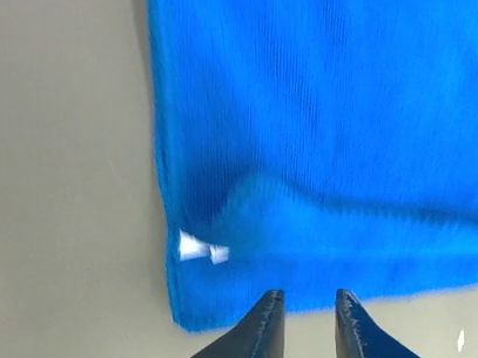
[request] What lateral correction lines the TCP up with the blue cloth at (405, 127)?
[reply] 4.1 centimeters to the right
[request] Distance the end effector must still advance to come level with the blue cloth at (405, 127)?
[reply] ~8.3 centimeters
